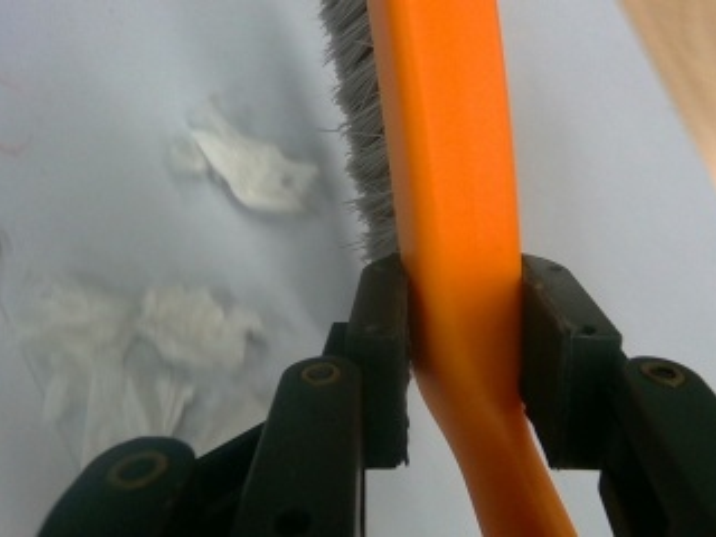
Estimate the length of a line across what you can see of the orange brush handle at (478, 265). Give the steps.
True span ≈ 2.1 cm
Endpoints: (410, 276), (519, 260)
Span in pixels = √((519 - 410)² + (276 - 260)²) = 110 px
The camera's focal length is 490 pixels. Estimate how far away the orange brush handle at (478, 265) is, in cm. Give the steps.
Depth = focal length × true span / span in pixels = 490 × 2.1 / 110 = 9.4 cm
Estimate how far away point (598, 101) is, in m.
0.235
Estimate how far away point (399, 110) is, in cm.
8.8
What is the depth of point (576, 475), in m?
0.207
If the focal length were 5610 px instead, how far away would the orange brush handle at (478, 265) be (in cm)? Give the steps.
Depth = focal length × true span / span in pixels = 5610 × 2.1 / 110 = 107.1 cm
